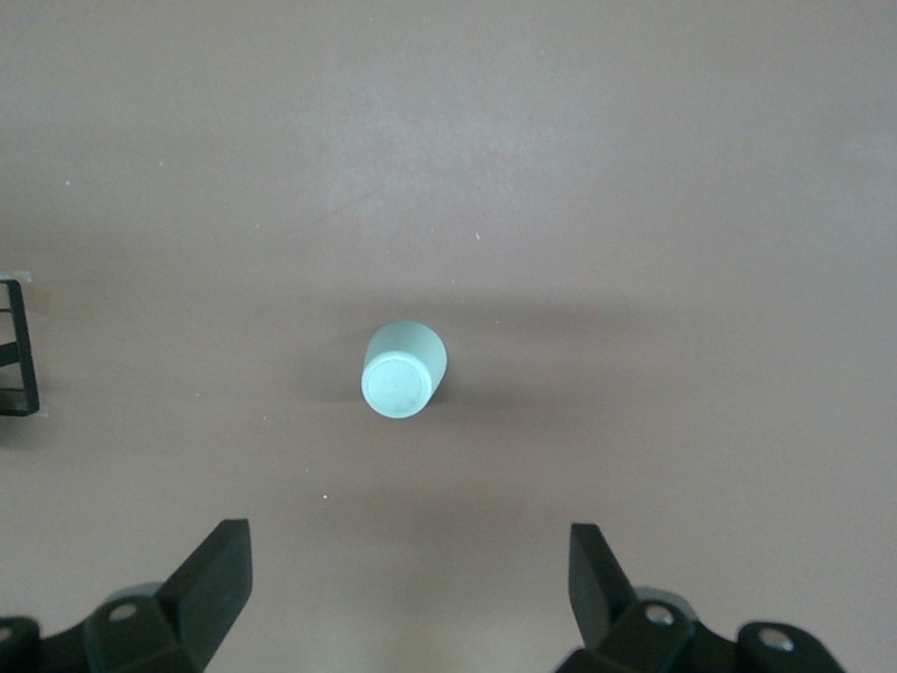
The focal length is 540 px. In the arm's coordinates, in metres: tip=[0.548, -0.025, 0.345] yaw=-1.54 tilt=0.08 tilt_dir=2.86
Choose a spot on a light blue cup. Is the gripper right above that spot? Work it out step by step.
Light blue cup: at (407, 358)
Going straight down, the gripper lands at: (446, 330)
Error right in the image ~ -0.028 m
Error up in the image ~ -0.007 m
Image right, in the arm's axes = (cos(yaw), sin(yaw)) = (cos(-1.54), sin(-1.54)) = (0.031, -1.000)
Image up, in the arm's axes = (-sin(yaw), cos(yaw)) = (1.000, 0.031)
Move = error right * image right + error up * image up = -0.028 * (0.031, -1.000) + (-0.007) * (1.000, 0.031) = (-0.008, 0.028) m
Goal = tip + move = (0.548, -0.025) + (-0.008, 0.028) = (0.540, 0.003) m
Distance to move = sqrt((-0.008)**2 + 0.028**2) = 0.029 m
Lined up (within 0.02 m)? 0.029 >= 0.02, so no
